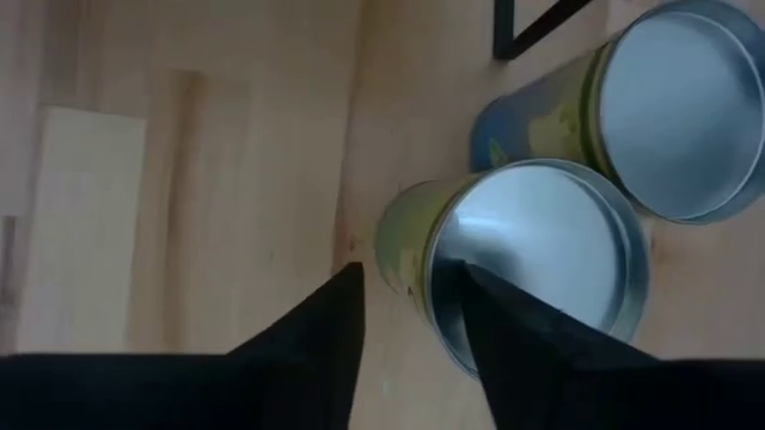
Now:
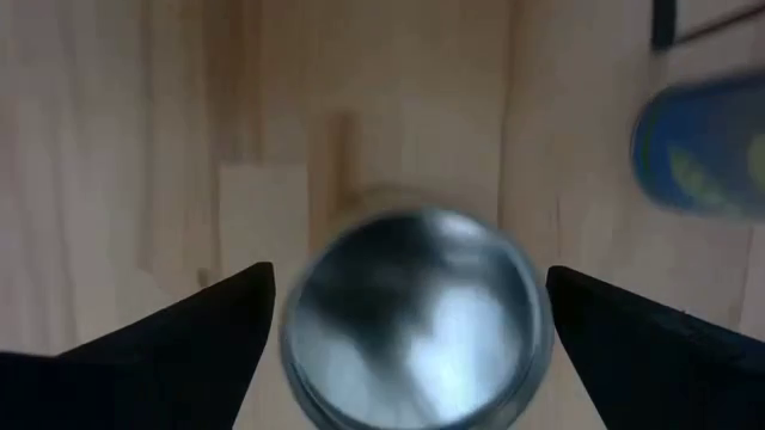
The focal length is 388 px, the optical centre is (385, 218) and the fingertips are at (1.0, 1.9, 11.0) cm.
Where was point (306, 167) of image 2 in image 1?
[145, 123]
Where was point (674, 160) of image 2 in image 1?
[492, 152]
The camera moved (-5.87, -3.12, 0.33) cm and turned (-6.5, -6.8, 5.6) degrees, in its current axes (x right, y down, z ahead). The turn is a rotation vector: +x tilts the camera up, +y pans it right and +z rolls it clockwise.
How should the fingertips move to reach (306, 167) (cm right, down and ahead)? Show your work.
In image 1: (145, 123)
Lens distortion: small
With the camera's turn undone = (145, 123) rotated by (6.5, 6.8, -5.6) degrees = (189, 104)
Parallax in x = 189 - 306 = -117 px
Pixels from centre = 189 - 385 = -196 px
Depth = (focal length * move right - pixels from centre * move ahead) / parallax = (388 * (-5.87) - (-196) * 0.33) / (-117) = (-2277.56 - (-64.68)) / (-117) = -2212.88 / (-117) = 18.9 cm
Right of the camera = (x - centre x) * depth / focal length = (306 - 385) * 18.9 / 388 = -3.8 cm
Down from the camera = (y - centre y) * depth / focal length = (167 - 218) * 18.9 / 388 = -2.5 cm
Offset = (right, down, depth) - fingertips = (-3.8, -2.5, 18.9) - (1.0, 1.9, 11.0) = (-4.8, -4.4, 7.9) cm
Would closing now pinch that exact spot? no
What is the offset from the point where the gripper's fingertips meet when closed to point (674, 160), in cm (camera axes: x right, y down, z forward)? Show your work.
In image 1: (492, 152)
Lens distortion: small
With the camera's turn undone = (492, 152) rotated by (6.5, 6.8, -5.6) degrees = (538, 89)
Parallax in x = 538 - 674 = -136 px
Pixels from centre = 538 - 385 = 153 px
Depth = (focal length * move right - pixels from centre * move ahead) / parallax = (388 * (-5.87) - 153 * 0.33) / (-136) = (-2277.56 - 50.49) / (-136) = -2328.05 / (-136) = 17.1 cm
Right of the camera ≈ 12.9 cm
Down from the camera ≈ -2.6 cm
Offset = (right, down, depth) - fingertips = (12.9, -2.6, 17.1) - (1.0, 1.9, 11.0) = (11.9, -4.5, 6.1) cm
Would closing now pinch that exact spot? no
